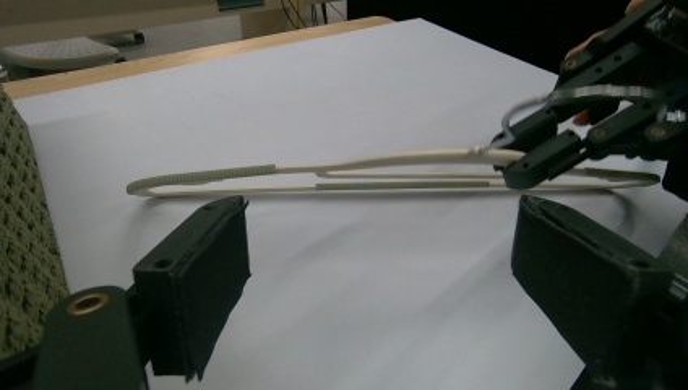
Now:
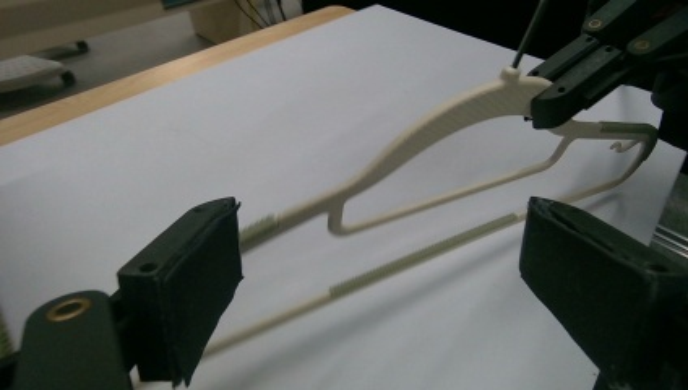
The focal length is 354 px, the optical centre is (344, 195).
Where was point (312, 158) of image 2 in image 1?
[335, 133]
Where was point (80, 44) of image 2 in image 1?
[137, 36]
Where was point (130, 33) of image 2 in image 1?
[183, 31]
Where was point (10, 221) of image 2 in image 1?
[67, 147]
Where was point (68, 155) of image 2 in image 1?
[122, 103]
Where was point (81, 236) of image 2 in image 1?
[124, 166]
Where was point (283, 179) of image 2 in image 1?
[306, 146]
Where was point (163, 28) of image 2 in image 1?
[213, 30]
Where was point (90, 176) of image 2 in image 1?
[137, 121]
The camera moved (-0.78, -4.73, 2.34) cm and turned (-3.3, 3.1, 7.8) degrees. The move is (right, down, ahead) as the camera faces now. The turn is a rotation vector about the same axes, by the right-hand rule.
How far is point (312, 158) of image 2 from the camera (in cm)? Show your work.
Match in image 1: (335, 133)
Lens distortion: small
With the camera's turn undone = (335, 133) rotated by (3.3, -3.1, -7.8) degrees = (306, 115)
Parallax in y = 115 - 158 = -43 px
Pixels from centre = 115 - 195 = -80 px
Depth = (focal length × move down - pixels from centre × move ahead) / parallax = (354 × (-4.73) - (-80) × 2.34) / (-43) = (-1674.42 - (-187.2)) / (-43) = -1487.22 / (-43) = 34.6 cm
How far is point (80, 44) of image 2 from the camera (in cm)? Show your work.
Match in image 1: (137, 36)
Lens distortion: small
With the camera's turn undone = (137, 36) rotated by (3.3, -3.1, -7.8) degrees = (82, 38)
Parallax in y = 38 - 44 = -6 px, too small to triangulate
Depth ≈ 176.7 cm
